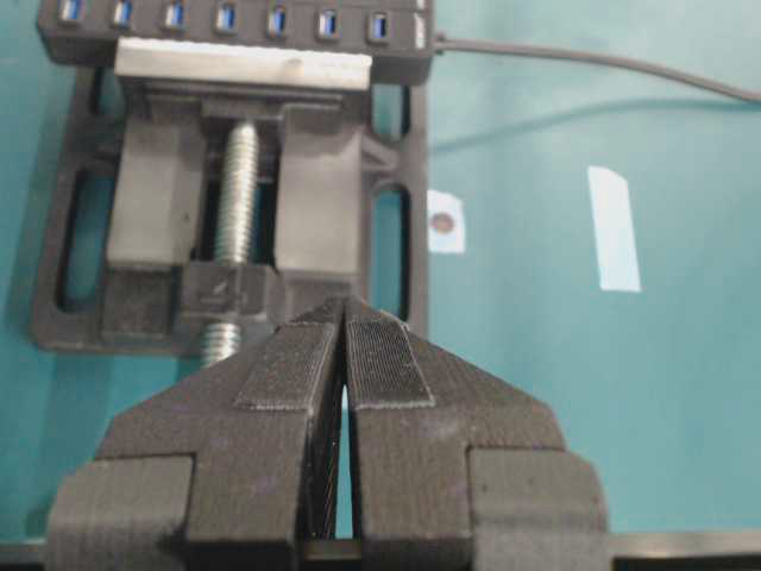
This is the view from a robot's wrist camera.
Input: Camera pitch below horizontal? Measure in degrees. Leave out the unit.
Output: 68
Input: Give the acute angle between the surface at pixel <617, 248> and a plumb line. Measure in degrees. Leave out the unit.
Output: 90
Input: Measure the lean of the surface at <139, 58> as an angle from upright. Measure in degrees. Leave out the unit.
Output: 89
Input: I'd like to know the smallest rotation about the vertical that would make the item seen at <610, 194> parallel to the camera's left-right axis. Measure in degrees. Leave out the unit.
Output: 90
